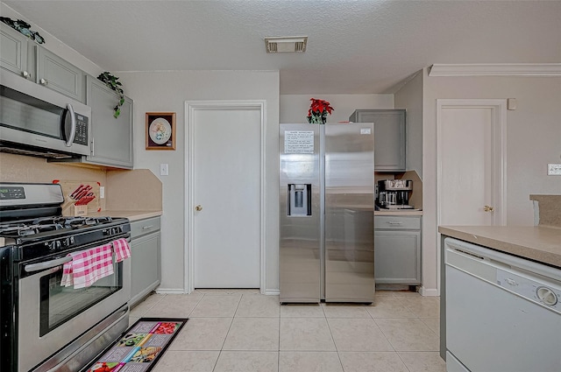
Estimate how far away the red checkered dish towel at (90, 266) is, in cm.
156.0
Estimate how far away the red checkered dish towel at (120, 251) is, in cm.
186.7
